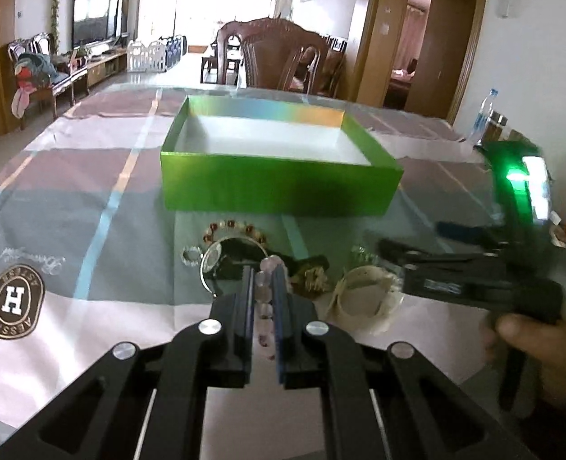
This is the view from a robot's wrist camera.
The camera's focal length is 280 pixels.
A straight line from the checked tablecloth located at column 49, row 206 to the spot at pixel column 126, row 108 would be 0.344m long.
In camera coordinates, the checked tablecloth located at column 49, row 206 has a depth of 0.245m.
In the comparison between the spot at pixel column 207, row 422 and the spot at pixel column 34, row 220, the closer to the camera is the spot at pixel column 207, row 422.
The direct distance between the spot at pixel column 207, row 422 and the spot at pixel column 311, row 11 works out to 4.662m.
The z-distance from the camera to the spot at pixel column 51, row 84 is 1.720m.
